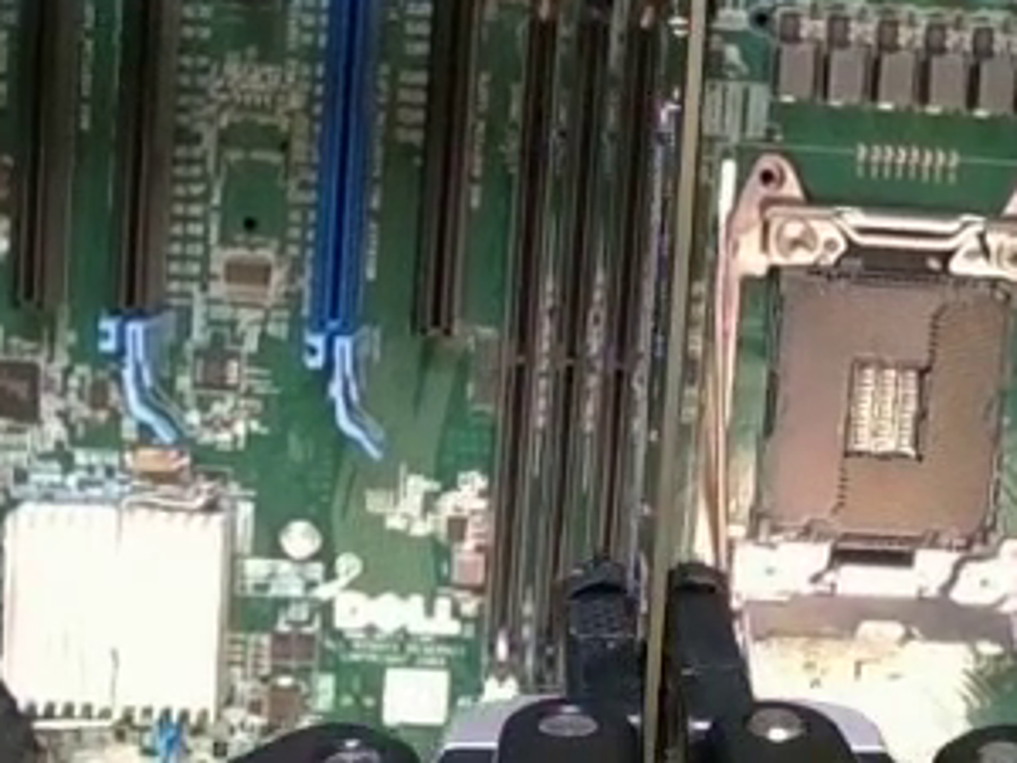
If you covered the half of the photo that does show the finned silver heatsink at (x=116, y=608), which half would stay visible, right or left? -> Right
Suppose another picture is butted against this photo's left edge. Is the finned silver heatsink at (x=116, y=608) nearer that shared border than the opposite edge? -> Yes
